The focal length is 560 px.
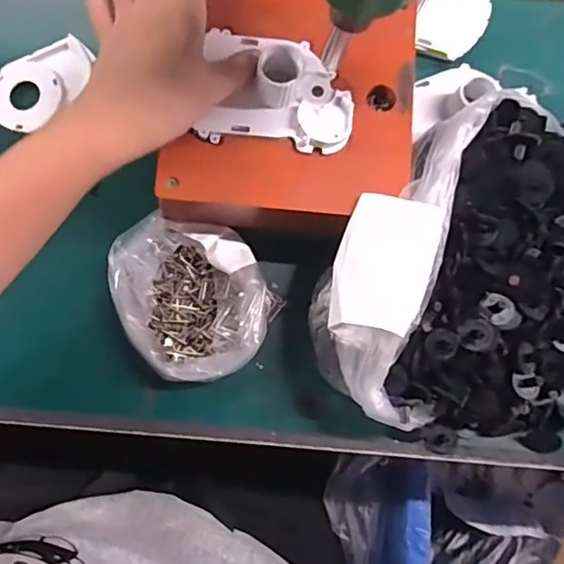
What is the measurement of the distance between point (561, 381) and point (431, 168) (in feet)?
0.554

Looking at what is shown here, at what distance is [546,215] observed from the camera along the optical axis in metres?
0.376

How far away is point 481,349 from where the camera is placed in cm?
35.9

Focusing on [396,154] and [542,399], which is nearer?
[396,154]

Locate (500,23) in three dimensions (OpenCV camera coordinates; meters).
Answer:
(0.158, -0.192, 0.455)

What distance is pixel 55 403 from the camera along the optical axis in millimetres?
361

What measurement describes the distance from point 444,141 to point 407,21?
79 millimetres

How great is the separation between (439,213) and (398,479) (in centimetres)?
31.8

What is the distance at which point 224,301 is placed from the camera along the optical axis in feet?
1.236

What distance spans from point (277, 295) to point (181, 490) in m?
0.222

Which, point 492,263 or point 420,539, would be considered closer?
point 492,263

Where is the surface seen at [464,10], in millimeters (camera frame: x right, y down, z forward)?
(129, -199, 444)

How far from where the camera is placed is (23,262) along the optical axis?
0.287 m

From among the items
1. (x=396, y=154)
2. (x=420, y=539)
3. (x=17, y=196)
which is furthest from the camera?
(x=420, y=539)

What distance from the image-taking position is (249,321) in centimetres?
36.2

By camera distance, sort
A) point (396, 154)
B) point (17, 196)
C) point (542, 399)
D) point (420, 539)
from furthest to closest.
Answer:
1. point (420, 539)
2. point (542, 399)
3. point (396, 154)
4. point (17, 196)

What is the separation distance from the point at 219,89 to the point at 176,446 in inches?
12.64

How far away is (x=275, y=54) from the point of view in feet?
1.090

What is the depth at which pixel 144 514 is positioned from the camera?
1.231 ft

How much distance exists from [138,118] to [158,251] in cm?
10.9

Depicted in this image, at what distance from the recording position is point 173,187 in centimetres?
33.2

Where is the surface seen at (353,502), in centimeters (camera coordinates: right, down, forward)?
(6.5, 21.7, 56.0)
